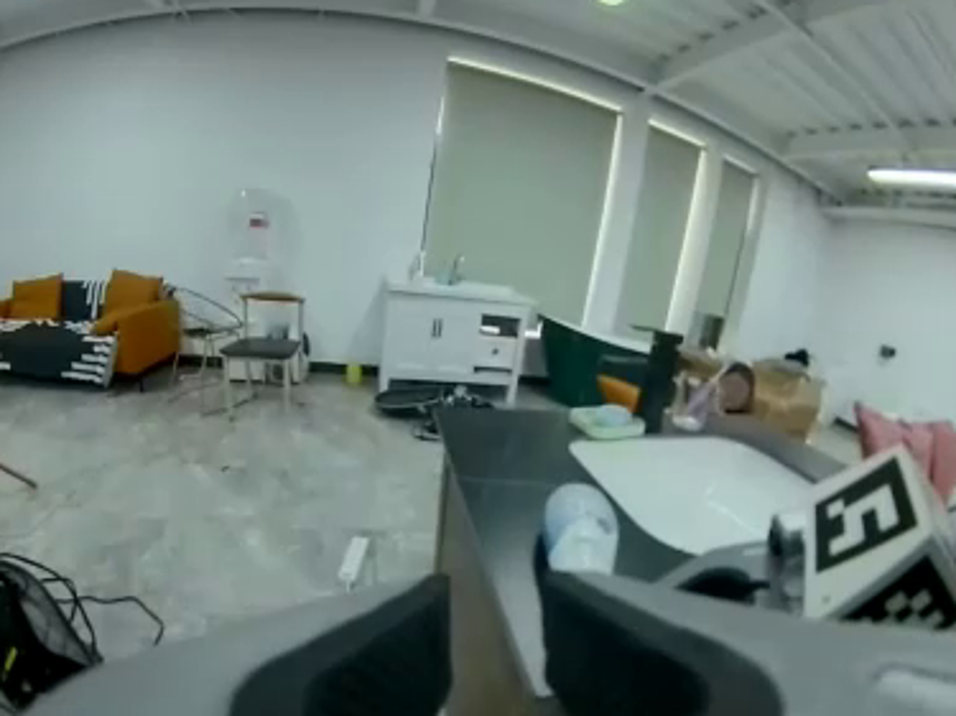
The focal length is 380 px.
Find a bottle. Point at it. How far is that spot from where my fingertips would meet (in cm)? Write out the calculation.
Where the fingertips would meet: pixel (512, 560), depth ≈ 11.0 cm
Bottle: pixel (582, 531), depth ≈ 29.8 cm
Ahead = object depth - fingertip depth = 29.8 - 11.0 = 18.8 cm
Right of the fingertips ≈ 7.1 cm
Down from the fingertips ≈ 6.7 cm
Total distance = √(ahead² + right² + down²) = √(18.8² + 7.1² + 6.7²) = 21.2 cm
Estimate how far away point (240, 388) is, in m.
2.229
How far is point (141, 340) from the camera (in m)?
1.907
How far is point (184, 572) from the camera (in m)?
0.943
